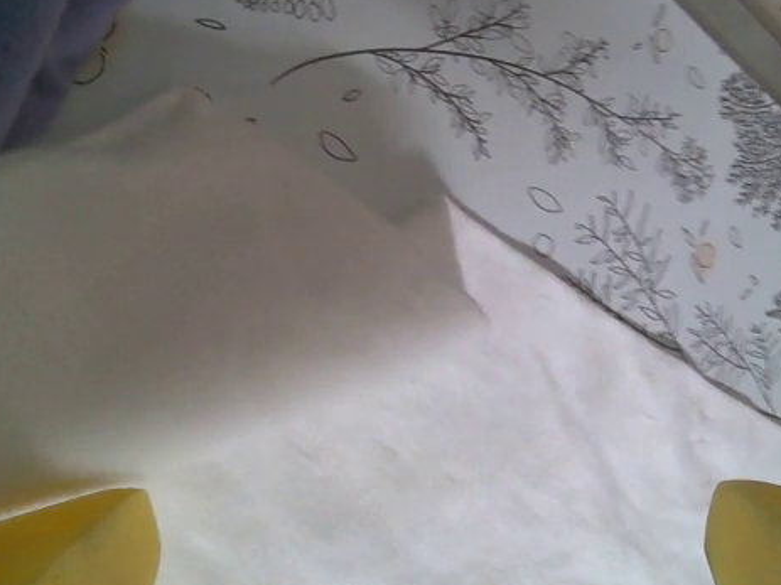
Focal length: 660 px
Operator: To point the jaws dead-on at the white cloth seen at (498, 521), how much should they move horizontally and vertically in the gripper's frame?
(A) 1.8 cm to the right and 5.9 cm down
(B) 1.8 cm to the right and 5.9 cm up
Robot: (A) 1.8 cm to the right and 5.9 cm down
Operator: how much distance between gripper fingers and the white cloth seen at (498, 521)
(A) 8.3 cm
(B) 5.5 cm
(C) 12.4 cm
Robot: (A) 8.3 cm
